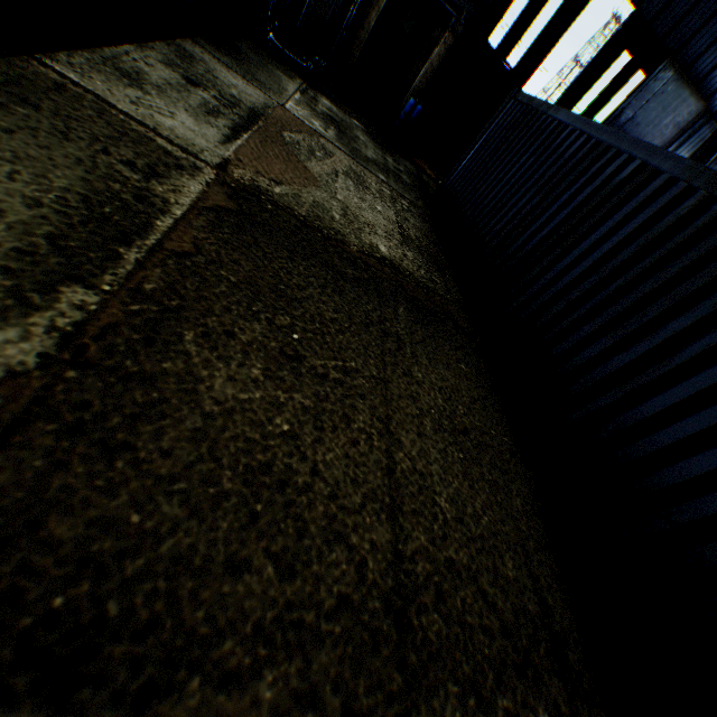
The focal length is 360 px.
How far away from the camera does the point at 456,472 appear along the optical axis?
10.3 feet

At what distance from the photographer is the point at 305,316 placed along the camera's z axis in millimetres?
3311

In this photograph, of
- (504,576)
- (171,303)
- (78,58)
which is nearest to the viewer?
(171,303)

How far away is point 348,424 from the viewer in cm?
277

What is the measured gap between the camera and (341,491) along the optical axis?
2.35 meters

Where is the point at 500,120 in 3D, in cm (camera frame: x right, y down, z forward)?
(345, -579, 872)

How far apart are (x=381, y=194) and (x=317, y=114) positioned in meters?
3.09

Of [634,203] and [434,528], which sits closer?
[434,528]

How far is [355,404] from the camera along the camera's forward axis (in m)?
2.95

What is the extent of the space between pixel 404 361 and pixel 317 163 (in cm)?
445

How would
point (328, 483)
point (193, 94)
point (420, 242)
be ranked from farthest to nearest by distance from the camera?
point (420, 242) → point (193, 94) → point (328, 483)

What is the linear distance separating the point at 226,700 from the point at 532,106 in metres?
9.97

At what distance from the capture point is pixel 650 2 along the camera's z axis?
63.1 ft

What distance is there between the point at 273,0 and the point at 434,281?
11.5m

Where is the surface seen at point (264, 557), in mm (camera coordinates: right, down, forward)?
(-479, 1018, 1836)

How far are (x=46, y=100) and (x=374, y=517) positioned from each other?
4.41m

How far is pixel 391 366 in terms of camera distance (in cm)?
361

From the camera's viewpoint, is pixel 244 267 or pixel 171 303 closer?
pixel 171 303

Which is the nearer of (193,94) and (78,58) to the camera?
(78,58)

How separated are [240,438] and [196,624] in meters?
0.92

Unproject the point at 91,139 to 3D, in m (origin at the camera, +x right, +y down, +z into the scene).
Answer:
(-2.34, -1.92, 3.14)

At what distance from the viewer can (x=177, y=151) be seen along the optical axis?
385 centimetres

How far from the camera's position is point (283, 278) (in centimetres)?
350
